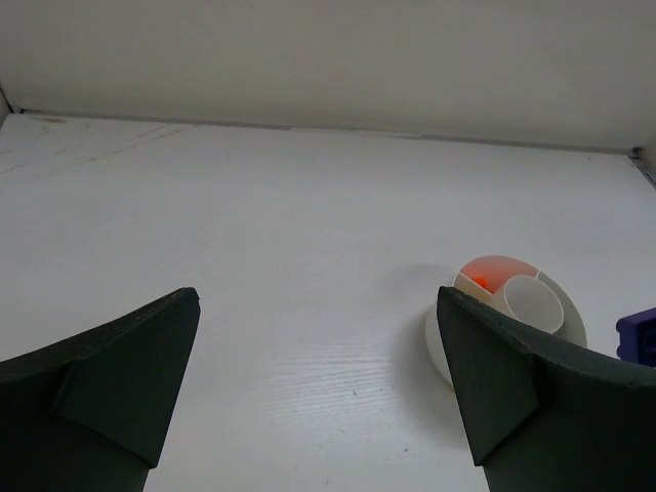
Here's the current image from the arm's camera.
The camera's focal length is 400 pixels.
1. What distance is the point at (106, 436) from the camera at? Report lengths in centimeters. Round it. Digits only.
9
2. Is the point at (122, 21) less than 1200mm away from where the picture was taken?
yes
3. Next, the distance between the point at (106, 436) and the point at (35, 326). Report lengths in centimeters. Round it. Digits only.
39
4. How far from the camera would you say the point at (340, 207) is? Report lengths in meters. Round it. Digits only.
0.57
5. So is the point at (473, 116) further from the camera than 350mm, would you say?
yes
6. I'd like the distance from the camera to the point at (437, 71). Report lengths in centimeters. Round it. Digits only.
63
